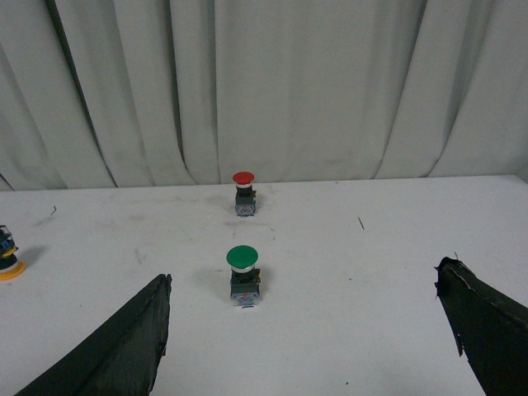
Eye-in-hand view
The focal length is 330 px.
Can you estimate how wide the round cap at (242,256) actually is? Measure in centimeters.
~3.6 cm
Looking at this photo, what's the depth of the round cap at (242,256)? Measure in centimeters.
~39.6 cm
